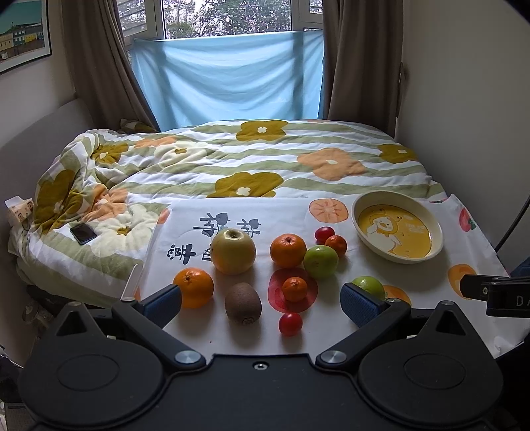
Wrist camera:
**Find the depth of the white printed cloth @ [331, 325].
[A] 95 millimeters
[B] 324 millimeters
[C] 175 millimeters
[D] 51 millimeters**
B

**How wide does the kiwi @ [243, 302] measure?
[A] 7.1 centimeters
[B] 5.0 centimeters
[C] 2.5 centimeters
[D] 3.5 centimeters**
B

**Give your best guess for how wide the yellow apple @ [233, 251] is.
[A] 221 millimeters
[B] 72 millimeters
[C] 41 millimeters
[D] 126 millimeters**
B

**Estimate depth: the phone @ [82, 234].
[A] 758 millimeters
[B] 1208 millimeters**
A

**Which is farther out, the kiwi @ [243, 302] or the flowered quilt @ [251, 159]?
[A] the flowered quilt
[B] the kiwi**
A

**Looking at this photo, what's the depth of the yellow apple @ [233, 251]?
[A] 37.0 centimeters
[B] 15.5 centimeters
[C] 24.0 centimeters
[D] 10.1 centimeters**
A

